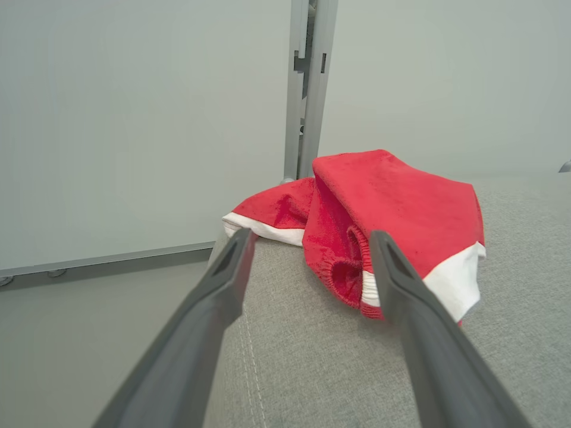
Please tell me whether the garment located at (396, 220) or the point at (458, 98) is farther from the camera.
The point at (458, 98)
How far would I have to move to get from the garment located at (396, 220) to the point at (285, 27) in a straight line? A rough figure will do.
18 inches
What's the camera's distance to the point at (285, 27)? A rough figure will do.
20 inches
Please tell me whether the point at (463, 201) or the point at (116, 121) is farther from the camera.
The point at (116, 121)
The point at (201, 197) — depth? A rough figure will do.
26 inches
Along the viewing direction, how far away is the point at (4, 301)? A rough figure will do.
25 inches
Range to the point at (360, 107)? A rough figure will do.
25 inches
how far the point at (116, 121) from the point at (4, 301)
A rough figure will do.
19 inches
